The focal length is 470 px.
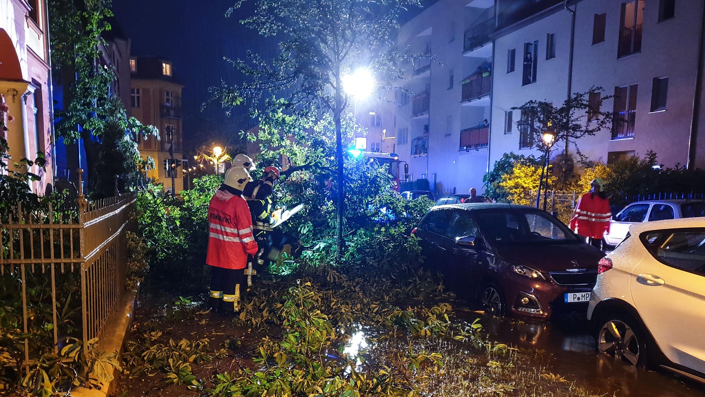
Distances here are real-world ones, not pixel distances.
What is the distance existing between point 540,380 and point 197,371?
3.12m

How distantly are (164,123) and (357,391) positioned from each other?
47952mm

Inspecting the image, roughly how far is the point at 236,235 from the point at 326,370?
235 centimetres

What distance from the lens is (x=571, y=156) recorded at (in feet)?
64.7

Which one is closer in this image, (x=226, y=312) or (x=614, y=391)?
(x=614, y=391)

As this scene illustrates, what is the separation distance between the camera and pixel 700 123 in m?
15.0

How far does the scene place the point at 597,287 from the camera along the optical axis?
4855 millimetres

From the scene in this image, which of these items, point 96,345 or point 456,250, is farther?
point 456,250

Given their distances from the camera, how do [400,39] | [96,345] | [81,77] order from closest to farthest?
[96,345]
[81,77]
[400,39]

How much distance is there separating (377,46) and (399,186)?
839 inches

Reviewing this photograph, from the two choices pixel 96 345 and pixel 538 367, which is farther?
pixel 538 367

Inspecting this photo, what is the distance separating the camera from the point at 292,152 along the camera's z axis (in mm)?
8438

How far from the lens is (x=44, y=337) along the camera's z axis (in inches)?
131

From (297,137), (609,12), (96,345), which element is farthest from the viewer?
(609,12)

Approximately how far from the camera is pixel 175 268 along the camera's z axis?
7809mm

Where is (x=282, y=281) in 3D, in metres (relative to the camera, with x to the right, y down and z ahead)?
(-1.02, 1.20, 6.78)

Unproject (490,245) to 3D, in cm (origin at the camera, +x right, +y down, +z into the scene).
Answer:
(185, 63, 626)

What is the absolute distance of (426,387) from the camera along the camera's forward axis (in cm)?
398

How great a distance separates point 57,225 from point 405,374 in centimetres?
305

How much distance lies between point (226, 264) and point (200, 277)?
2084 millimetres

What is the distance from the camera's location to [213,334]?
5227 millimetres

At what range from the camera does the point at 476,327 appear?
5.36 meters

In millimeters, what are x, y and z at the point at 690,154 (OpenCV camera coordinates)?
(11071, -1434, 15250)
